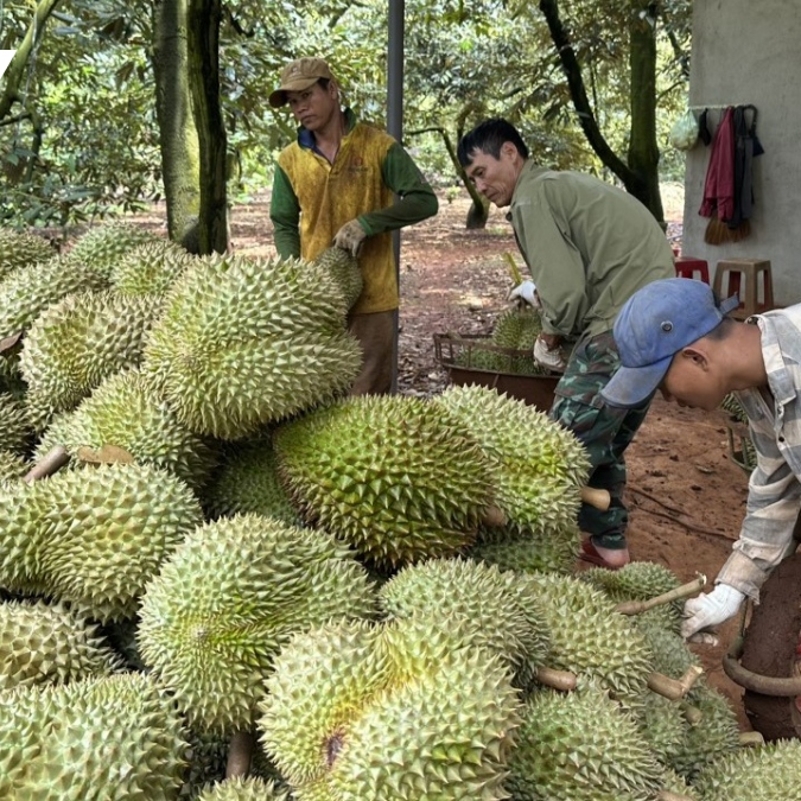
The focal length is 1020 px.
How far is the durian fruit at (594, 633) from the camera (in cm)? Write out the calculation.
Opposite edges: (522, 580), (650, 647)
Physical size ≈ 23.7 cm
Size in pixels = √((650 − 522)² + (647 − 580)²) = 144 px
Distance = focal length × physical size ÷ size in pixels = 1020 × 23.7 ÷ 144 = 167.9 cm
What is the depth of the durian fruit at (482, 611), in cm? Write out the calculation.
Opposite edges: (393, 576), (545, 658)
Physical size ≈ 26.5 cm
Size in pixels = √((545 − 393)² + (658 − 576)²) = 173 px
Distance = focal length × physical size ÷ size in pixels = 1020 × 26.5 ÷ 173 = 156.2 cm
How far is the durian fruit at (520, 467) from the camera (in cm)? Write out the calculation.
Opposite edges: (481, 386), (564, 530)
Physical size ≈ 32.4 cm
Size in pixels = √((564 − 481)² + (530 − 386)²) = 166 px
Distance = focal length × physical size ÷ size in pixels = 1020 × 32.4 ÷ 166 = 199.1 cm
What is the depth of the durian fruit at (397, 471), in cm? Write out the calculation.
Opposite edges: (281, 475), (493, 475)
Physical size ≈ 36.3 cm
Size in pixels = 493 − 281 = 212 px
Distance = focal length × physical size ÷ size in pixels = 1020 × 36.3 ÷ 212 = 174.7 cm
